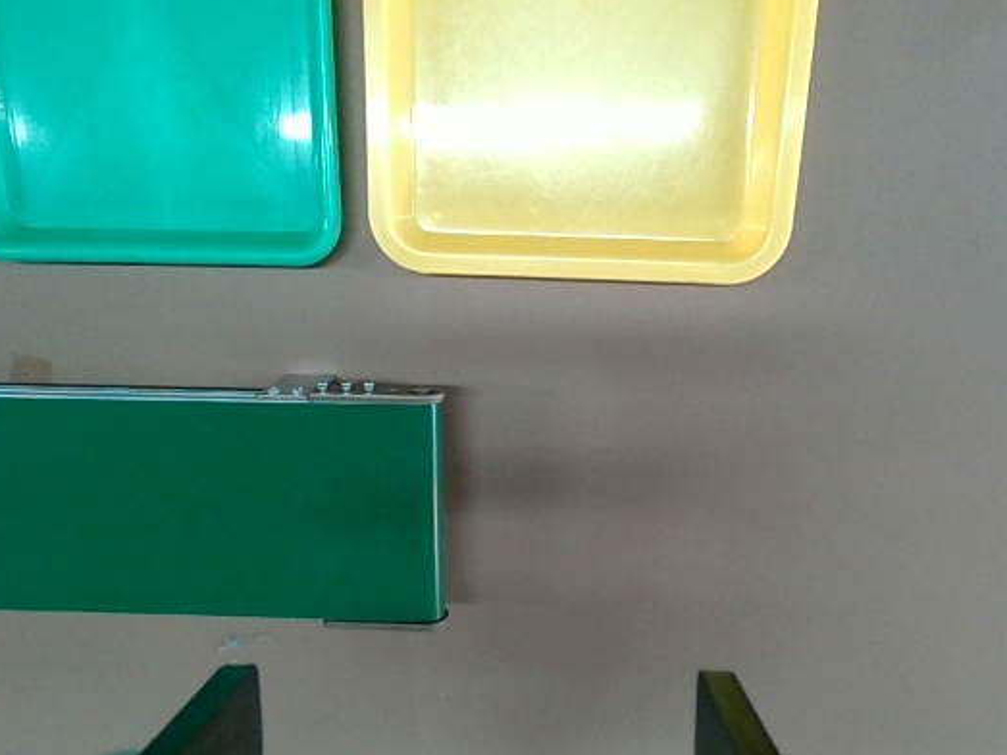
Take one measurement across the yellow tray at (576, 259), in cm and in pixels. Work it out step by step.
Real size ≈ 26.6 cm
Opposite edges: (366, 119), (803, 119)
Size in the image = 803 − 366 = 437 px
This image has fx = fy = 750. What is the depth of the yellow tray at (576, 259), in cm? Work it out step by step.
Distance from the camera = focal length × real size ÷ size in the image = 750 × 26.6 ÷ 437 = 45.7 cm
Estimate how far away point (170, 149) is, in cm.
48.5
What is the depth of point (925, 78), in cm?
46.2
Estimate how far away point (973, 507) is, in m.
0.54
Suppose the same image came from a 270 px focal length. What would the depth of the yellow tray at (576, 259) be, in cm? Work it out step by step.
Distance from the camera = focal length × real size ÷ size in the image = 270 × 26.6 ÷ 437 = 16.4 cm
